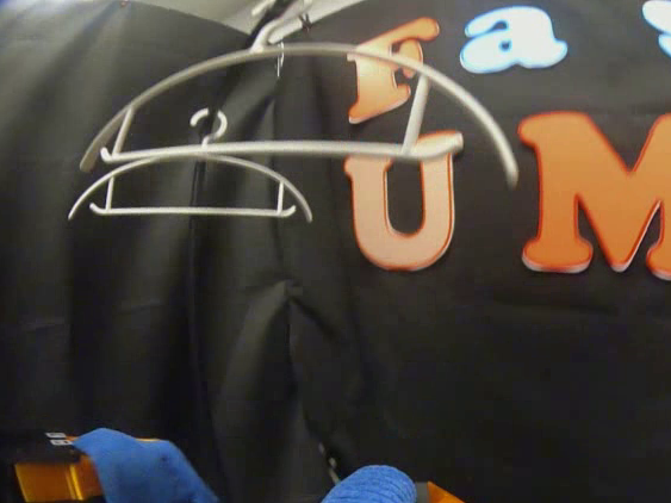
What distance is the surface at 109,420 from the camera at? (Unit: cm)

Approximately 68.1 cm

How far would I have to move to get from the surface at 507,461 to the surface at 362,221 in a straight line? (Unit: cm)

Approximately 66.7 cm

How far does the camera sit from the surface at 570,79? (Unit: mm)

Approximately 545 mm

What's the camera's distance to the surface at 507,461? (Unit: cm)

Approximately 57.6 cm

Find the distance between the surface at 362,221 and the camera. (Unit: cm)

Approximately 87.6 cm

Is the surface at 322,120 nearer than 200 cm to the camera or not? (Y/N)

Y

